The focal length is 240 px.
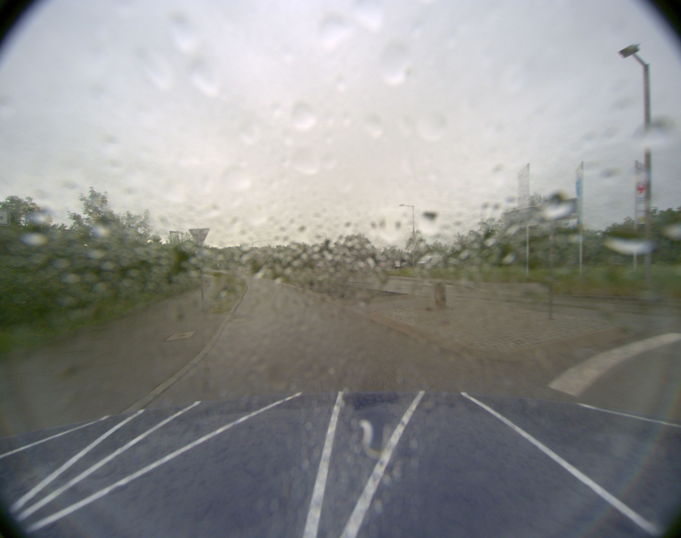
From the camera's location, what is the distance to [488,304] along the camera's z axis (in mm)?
9352

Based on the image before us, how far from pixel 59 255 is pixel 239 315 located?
930 centimetres

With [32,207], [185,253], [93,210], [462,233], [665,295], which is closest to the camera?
[665,295]

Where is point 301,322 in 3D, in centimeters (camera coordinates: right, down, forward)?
(-133, 166, 786)

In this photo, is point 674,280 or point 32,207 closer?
point 674,280

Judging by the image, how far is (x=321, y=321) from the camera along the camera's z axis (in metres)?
7.85

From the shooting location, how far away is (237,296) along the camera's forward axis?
14.4 meters

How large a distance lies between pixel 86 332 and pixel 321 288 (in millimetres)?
11010

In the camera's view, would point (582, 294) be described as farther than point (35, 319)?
Yes

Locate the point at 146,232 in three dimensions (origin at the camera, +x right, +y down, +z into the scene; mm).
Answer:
(-15577, -3141, 19042)

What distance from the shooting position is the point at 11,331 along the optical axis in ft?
21.9

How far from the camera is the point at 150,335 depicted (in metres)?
6.83

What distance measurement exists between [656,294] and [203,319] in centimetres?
1551

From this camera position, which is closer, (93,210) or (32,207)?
(93,210)

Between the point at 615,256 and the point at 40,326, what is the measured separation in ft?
173

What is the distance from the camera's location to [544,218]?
5520 mm

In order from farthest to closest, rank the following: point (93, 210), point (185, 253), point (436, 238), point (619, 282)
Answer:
1. point (436, 238)
2. point (185, 253)
3. point (93, 210)
4. point (619, 282)

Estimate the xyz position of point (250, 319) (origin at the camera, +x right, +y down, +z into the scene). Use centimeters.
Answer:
(-327, 170, 857)

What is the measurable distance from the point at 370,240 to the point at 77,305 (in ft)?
224

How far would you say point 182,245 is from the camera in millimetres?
36355

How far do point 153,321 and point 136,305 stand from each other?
4.71m

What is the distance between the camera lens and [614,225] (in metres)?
38.6

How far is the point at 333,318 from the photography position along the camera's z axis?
8.04 metres
